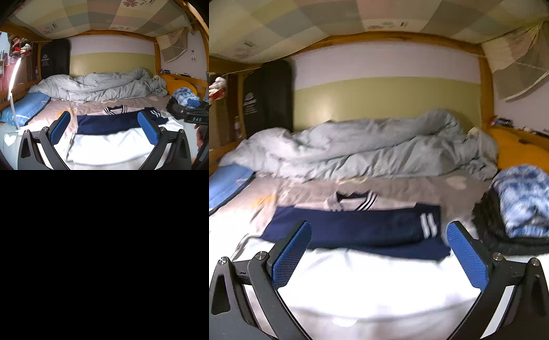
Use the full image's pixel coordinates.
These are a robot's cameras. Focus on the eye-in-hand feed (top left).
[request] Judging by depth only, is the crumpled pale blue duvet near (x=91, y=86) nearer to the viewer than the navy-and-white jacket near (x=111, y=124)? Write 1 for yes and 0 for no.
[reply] 0
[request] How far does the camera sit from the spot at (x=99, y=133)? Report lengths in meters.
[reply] 0.34 m
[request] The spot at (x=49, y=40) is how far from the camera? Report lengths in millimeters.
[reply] 851 mm
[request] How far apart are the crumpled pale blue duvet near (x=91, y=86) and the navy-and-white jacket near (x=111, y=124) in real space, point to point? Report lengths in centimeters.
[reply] 45 cm
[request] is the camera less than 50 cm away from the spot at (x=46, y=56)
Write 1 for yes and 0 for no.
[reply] 0
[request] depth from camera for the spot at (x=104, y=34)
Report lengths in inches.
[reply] 40 in
